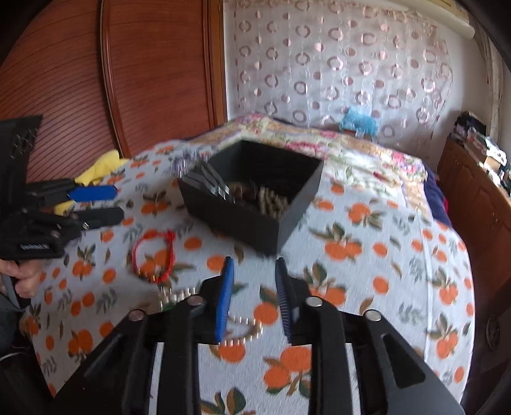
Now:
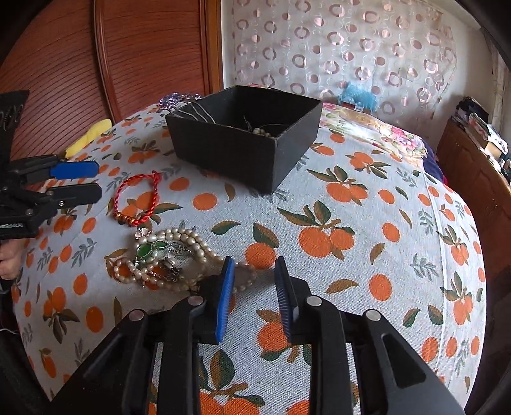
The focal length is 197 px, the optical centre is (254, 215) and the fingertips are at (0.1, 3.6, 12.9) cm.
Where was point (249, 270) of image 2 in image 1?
[257, 326]
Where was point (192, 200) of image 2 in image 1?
[205, 261]
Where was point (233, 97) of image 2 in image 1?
[239, 152]
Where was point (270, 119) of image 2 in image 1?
[273, 174]
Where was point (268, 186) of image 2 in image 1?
[273, 251]
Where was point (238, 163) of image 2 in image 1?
[246, 231]
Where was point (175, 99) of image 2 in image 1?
[185, 162]
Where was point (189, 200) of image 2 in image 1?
[203, 261]
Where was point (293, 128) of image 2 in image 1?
[295, 202]
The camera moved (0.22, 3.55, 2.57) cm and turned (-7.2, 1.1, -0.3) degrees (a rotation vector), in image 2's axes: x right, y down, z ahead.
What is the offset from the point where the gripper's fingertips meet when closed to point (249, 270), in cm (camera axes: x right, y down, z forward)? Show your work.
Same point in image 1: (257, 326)
Lens distortion: too large to triangulate
Depth by eye ≈ 12.9 cm
Right of the camera = (x - centre x) * depth / focal length = (249 - 254) * 12.9 / 197 = -0.3 cm
Down from the camera = (y - centre y) * depth / focal length = (270 - 215) * 12.9 / 197 = 3.6 cm
From the fingertips = (right, down, depth) - fingertips = (-0.3, 3.6, 12.9) - (0.1, 3.6, 12.9) = (-0.4, 0.0, 0.0) cm
Between the fingers? yes
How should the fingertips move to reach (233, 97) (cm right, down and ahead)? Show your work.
Same point in image 1: (239, 152)
Lens distortion: too large to triangulate
Depth by eye ≈ 23.7 cm
Right of the camera ≈ -2.9 cm
Down from the camera ≈ -16.3 cm
From the fingertips = (right, down, depth) - fingertips = (-2.9, -16.3, 23.7) - (0.1, 3.6, 12.9) = (-3.0, -19.9, 10.8) cm
Between the fingers? no
